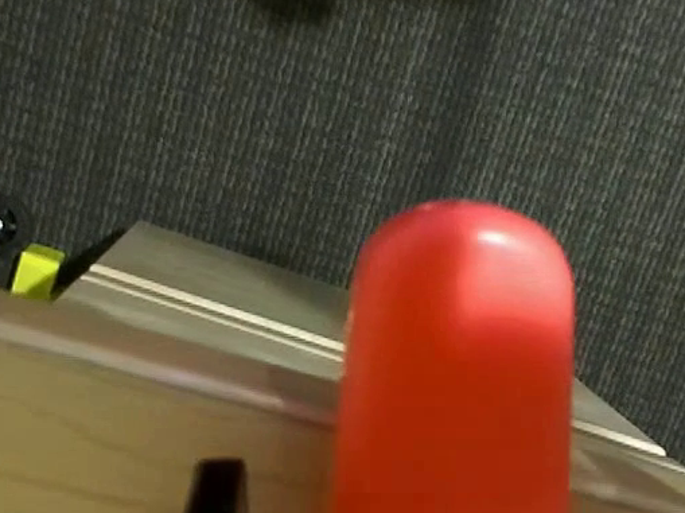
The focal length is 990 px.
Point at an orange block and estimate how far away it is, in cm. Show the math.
Pixel: (456, 475)
Edge pixels: (334, 449), (571, 468)
Span in the image = sqrt((571 - 334)**2 + (468 - 449)**2) = 238 px
Physical span ~ 3.9 cm
Depth = focal length * physical span / span in the image = 990 * 3.9 / 238 = 16.2 cm
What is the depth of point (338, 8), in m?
0.91
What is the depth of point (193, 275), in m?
0.68
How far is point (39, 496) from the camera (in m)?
0.17
